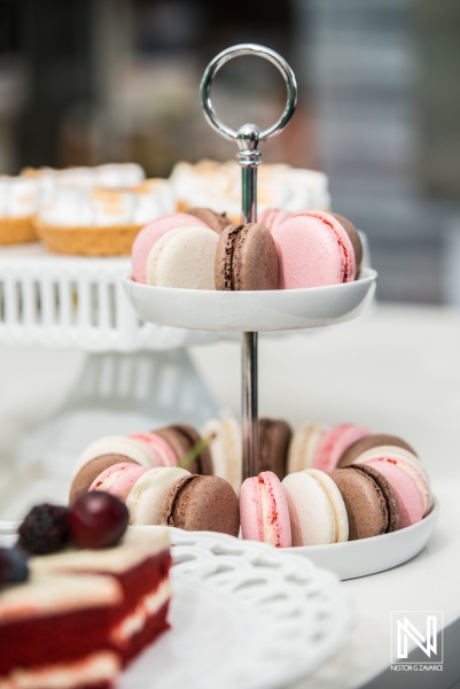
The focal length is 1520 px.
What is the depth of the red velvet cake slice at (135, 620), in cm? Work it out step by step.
Opposite edges: (29, 566), (170, 566)
Actual size ≈ 6.7 cm
Size in pixels = 170 − 29 = 141 px
Depth = focal length × actual size ÷ size in pixels = 1520 × 6.7 ÷ 141 = 72.2 cm
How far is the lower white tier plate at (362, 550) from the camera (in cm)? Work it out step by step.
Opposite edges: (284, 551), (437, 501)
Actual size ≈ 9.0 cm
Size in pixels = √((437 − 284)² + (551 − 501)²) = 161 px
Depth = focal length × actual size ÷ size in pixels = 1520 × 9.0 ÷ 161 = 85.0 cm
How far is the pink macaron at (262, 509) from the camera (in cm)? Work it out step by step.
Opposite edges: (268, 471), (276, 547)
Actual size ≈ 4.2 cm
Size in pixels = √((276 − 268)² + (547 − 471)²) = 76 px
Depth = focal length × actual size ÷ size in pixels = 1520 × 4.2 ÷ 76 = 84.0 cm
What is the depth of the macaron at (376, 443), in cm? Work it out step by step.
Opposite edges: (337, 465), (416, 453)
Actual size ≈ 4.9 cm
Size in pixels = √((416 − 337)² + (465 − 453)²) = 80 px
Depth = focal length × actual size ÷ size in pixels = 1520 × 4.9 ÷ 80 = 93.1 cm
